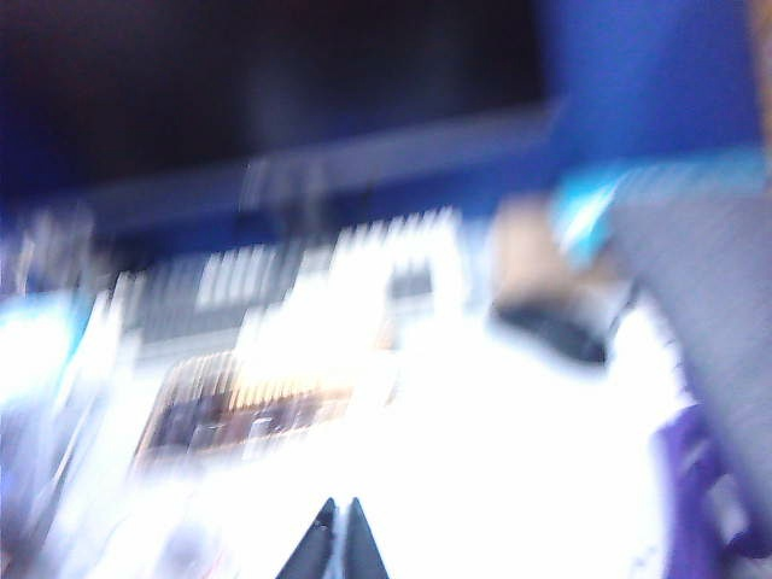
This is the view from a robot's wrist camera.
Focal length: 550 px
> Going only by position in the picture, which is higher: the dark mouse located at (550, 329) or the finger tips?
the dark mouse located at (550, 329)
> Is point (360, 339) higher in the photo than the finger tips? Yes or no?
yes
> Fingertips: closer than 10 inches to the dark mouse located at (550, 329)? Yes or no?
no
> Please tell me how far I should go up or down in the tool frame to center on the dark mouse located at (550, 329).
8.0 inches down
